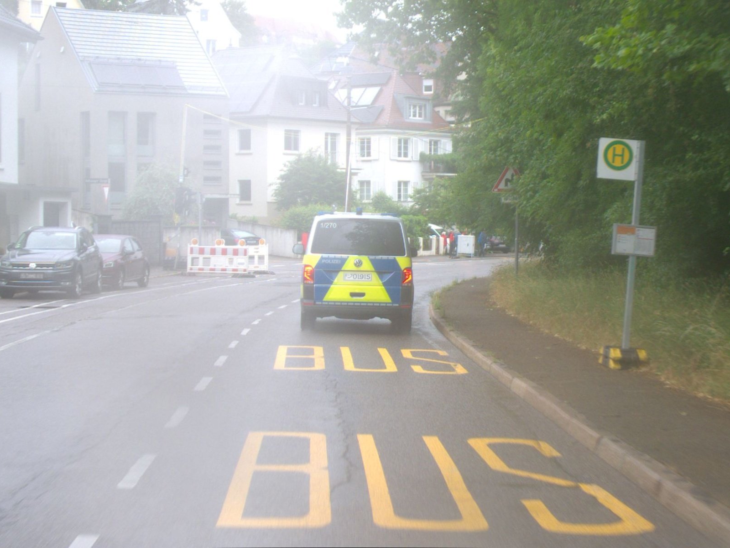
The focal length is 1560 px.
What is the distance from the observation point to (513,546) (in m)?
8.02

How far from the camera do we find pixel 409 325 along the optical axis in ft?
81.1

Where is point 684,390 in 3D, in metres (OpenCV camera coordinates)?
(3.17, 1.14, 15.55)

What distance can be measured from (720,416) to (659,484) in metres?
3.53

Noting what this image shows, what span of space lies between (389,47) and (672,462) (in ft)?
101

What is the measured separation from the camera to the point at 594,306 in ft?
74.3

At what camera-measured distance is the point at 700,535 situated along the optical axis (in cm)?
831

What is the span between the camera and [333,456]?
1107 centimetres

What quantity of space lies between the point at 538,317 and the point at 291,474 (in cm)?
1800

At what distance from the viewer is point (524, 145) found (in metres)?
33.5

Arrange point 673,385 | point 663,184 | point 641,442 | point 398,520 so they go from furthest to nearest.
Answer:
point 663,184 → point 673,385 → point 641,442 → point 398,520

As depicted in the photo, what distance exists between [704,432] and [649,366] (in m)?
5.52

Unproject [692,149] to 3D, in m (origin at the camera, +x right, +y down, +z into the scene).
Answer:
(4.65, -1.76, 22.27)

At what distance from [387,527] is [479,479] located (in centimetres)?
186

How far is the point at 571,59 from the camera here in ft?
69.5

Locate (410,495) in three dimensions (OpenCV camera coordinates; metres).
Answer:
(0.28, 1.35, 9.62)

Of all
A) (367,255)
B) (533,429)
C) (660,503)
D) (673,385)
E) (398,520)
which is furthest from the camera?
(367,255)

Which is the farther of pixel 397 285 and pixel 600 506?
pixel 397 285

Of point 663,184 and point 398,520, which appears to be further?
point 663,184

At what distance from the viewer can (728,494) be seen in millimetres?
8874

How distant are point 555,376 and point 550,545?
26.7 ft

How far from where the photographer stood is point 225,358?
19657mm
